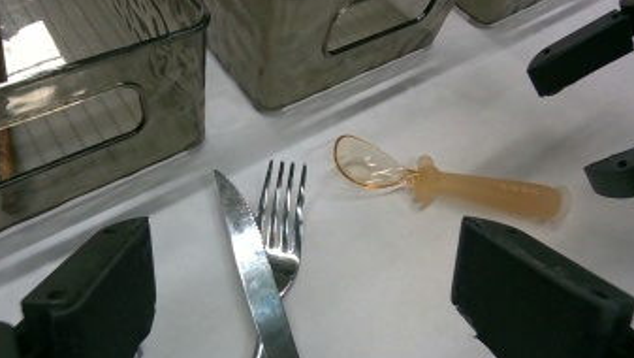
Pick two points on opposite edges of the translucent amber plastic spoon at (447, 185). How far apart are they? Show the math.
Physical size: about 12.7 cm
Edges: (335, 157), (563, 214)
Size in the image = sqrt((563 - 335)^2 + (214 - 157)^2) = 235 px
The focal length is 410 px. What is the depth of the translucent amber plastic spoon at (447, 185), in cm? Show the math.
Distance = focal length * physical size / size in the image = 410 * 12.7 / 235 = 22.2 cm
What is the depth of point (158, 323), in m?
0.17
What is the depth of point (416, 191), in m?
0.22
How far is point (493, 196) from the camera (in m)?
0.21
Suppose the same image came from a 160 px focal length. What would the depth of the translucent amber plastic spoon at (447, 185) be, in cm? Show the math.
Distance = focal length * physical size / size in the image = 160 * 12.7 / 235 = 8.6 cm
